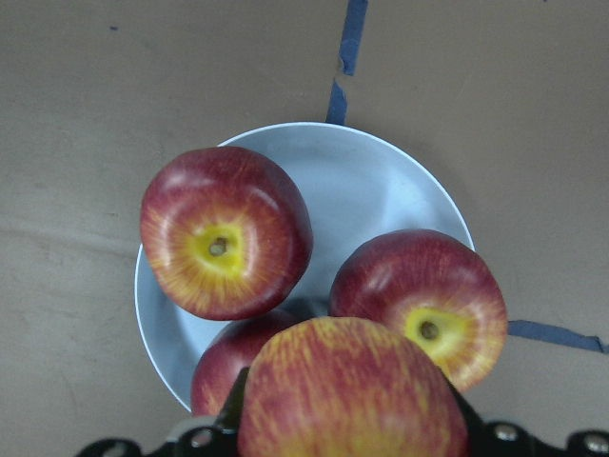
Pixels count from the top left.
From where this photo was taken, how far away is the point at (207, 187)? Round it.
18 cm.
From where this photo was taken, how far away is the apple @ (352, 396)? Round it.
10 cm.
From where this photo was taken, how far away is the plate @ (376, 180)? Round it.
23 cm.
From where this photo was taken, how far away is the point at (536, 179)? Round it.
24 cm.
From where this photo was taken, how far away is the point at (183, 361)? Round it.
25 cm.
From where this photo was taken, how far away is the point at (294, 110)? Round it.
24 cm.
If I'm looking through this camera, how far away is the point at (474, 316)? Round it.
18 cm.
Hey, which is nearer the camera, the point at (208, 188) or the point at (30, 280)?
The point at (208, 188).
